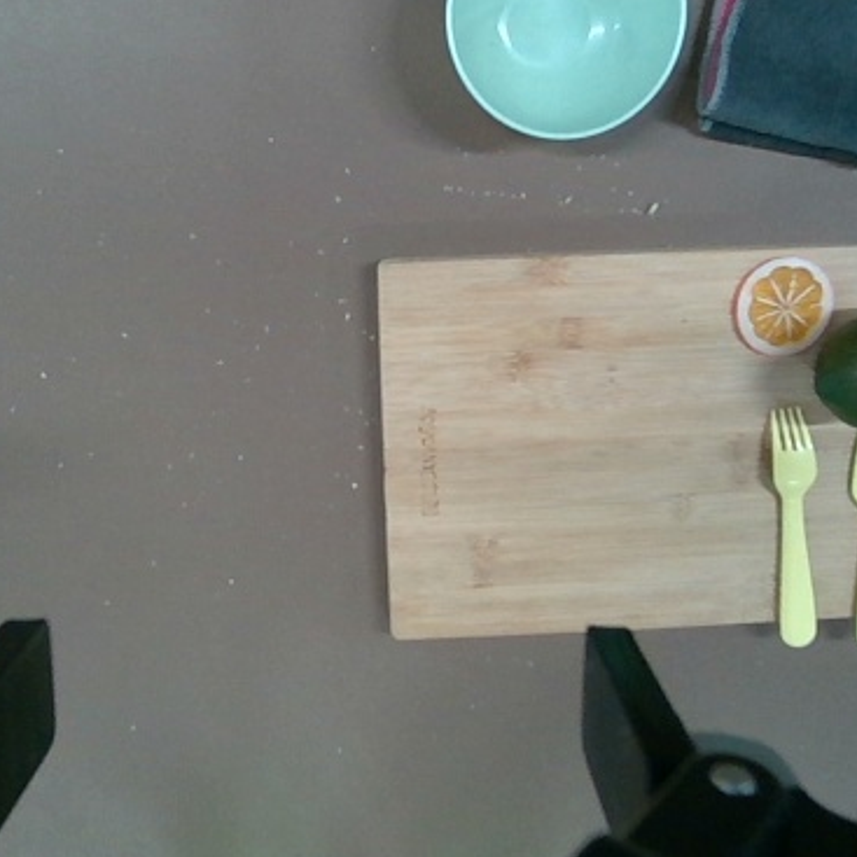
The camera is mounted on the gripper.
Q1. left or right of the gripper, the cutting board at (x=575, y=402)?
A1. right

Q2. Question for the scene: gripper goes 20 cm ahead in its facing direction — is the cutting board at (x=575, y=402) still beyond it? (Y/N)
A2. Y.

